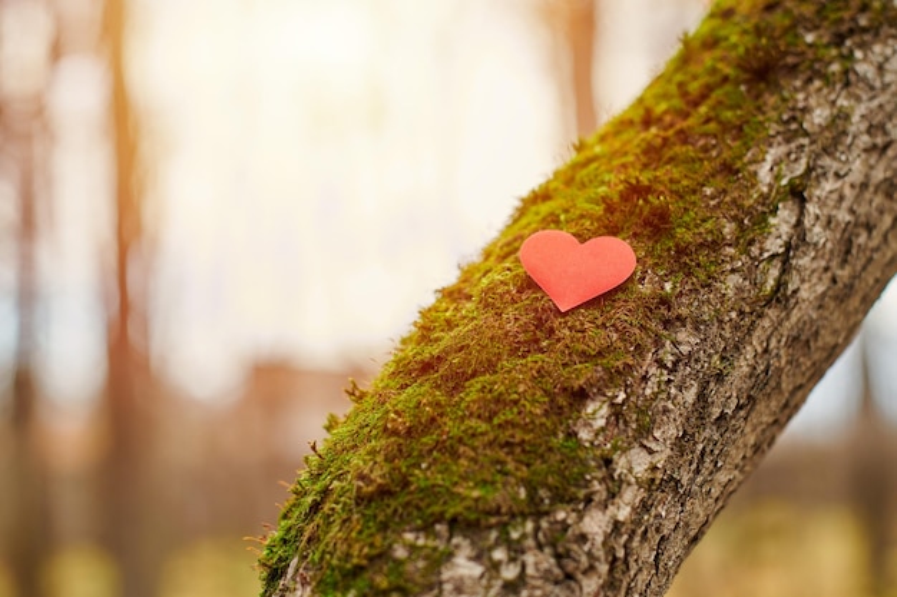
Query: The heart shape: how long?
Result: The maximum extent of the heart shape is roughly 3.9 cm.
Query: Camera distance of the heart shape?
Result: From the lens, the heart shape is about 32.2 cm away.
